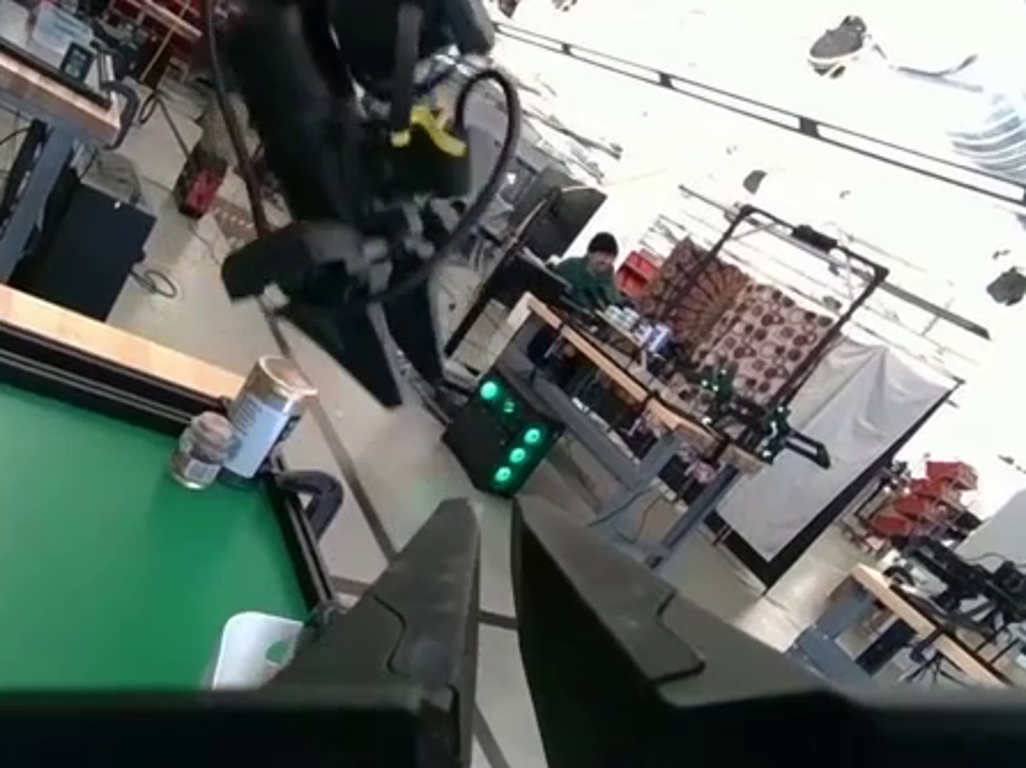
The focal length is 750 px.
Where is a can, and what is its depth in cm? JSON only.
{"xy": [265, 410], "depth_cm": 64.6}
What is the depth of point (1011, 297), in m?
4.146
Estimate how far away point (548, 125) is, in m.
5.188
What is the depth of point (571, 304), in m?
3.830
